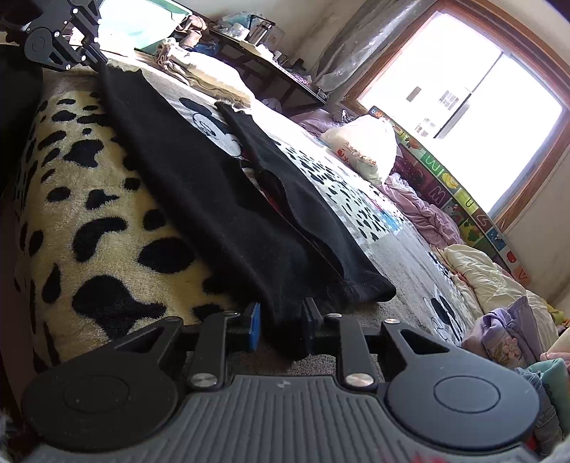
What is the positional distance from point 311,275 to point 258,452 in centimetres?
17.3

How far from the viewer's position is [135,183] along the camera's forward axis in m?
0.17

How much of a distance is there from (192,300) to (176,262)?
27 millimetres

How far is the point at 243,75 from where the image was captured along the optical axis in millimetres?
1895

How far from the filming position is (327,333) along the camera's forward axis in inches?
3.44

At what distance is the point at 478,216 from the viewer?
1.38 meters

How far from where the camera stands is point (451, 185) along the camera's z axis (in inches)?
57.39

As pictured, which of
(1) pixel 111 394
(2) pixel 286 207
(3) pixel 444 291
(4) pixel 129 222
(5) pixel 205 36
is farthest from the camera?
(5) pixel 205 36

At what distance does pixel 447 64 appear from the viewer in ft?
4.59

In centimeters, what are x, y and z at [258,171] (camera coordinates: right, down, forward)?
(-2.8, -8.3, 31.0)

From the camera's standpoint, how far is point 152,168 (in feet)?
0.58

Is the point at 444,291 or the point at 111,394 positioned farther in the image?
the point at 444,291

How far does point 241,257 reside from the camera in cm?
16.8

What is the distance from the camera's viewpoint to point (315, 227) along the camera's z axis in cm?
28.2

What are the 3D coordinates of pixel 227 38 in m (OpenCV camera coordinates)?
(-0.315, -1.168, 1.176)

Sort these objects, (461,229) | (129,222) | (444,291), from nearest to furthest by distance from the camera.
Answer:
(129,222) → (444,291) → (461,229)

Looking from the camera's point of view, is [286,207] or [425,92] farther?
[425,92]

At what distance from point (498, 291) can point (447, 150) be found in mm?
1217

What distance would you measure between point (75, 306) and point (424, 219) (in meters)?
1.43

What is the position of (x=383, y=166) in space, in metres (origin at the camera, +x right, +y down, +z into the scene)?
(0.476, -0.351, 1.148)

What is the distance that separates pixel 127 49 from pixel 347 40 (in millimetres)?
1863

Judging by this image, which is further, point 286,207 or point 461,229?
point 461,229

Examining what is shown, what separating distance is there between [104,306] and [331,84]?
2.10 metres
